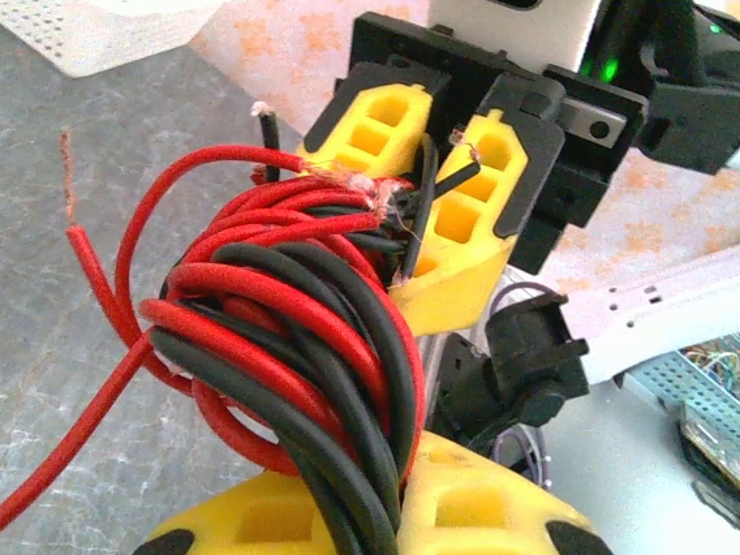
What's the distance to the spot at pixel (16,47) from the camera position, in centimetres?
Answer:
46.2
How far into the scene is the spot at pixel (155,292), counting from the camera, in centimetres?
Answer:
39.0
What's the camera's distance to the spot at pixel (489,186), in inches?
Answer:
5.2
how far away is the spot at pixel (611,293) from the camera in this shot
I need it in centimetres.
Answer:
40.0
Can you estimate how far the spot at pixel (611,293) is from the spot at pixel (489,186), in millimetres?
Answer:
314
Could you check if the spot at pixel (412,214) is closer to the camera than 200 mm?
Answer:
Yes.
